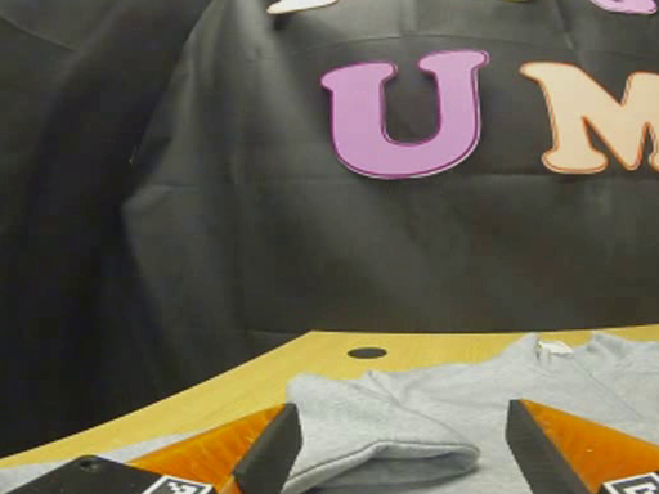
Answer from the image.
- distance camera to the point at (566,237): 0.571 m
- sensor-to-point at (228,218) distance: 0.724 m
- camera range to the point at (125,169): 0.707 m
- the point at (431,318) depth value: 0.635 m
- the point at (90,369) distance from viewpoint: 0.609 m
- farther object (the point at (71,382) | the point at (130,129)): the point at (130,129)
